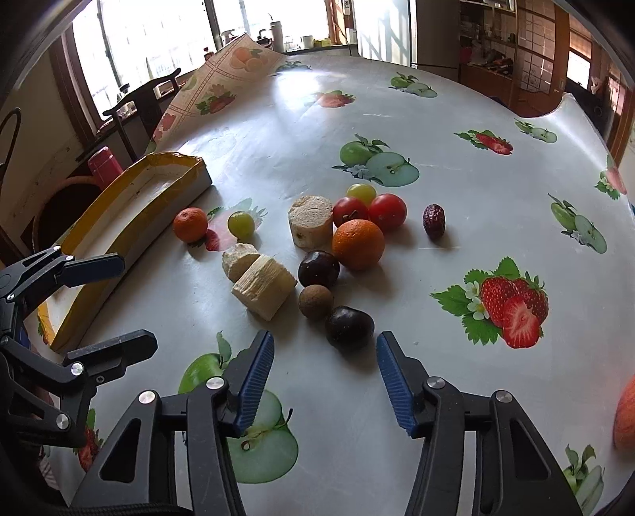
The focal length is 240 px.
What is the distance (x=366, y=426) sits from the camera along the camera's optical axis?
108 mm

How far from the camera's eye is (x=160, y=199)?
21.5cm

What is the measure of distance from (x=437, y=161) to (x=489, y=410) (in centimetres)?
25.9

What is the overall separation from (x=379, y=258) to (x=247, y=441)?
141mm

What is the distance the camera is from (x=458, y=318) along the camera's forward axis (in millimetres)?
135

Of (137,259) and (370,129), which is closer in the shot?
(137,259)

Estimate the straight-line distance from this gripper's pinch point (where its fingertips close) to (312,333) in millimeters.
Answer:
20

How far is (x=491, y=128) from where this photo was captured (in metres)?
0.270

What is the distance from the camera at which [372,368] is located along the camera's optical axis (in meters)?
0.128

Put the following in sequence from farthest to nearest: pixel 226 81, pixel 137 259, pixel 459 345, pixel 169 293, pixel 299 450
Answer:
pixel 226 81 → pixel 137 259 → pixel 169 293 → pixel 459 345 → pixel 299 450

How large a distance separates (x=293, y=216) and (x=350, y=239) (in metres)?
0.053

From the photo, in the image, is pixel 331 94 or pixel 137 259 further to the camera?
pixel 331 94

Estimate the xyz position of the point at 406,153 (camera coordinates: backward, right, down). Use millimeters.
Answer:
(-247, 95, -140)

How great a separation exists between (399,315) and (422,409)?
8.1 centimetres

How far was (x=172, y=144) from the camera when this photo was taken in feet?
1.230

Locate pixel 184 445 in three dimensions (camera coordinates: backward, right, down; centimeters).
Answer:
(-10.4, -8.7, 10.6)

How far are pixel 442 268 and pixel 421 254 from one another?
2.0cm

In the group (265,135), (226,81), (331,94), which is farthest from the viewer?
(226,81)

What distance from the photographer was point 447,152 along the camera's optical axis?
242 mm

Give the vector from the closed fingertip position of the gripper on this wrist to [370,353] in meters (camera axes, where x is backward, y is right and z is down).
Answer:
(-0.005, 0.025, 0.009)

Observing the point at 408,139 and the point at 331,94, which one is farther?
the point at 331,94

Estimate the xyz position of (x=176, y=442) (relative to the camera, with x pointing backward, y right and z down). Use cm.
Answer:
(-10.5, -9.3, 10.6)

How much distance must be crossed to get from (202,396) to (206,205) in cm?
24.2

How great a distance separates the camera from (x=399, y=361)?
90 millimetres

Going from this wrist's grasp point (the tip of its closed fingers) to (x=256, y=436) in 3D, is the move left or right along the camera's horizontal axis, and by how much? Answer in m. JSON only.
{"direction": "left", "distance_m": 0.039}

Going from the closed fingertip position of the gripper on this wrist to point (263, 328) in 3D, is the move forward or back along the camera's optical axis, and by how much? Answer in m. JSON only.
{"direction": "forward", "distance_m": 0.025}

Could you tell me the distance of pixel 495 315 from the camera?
130 mm
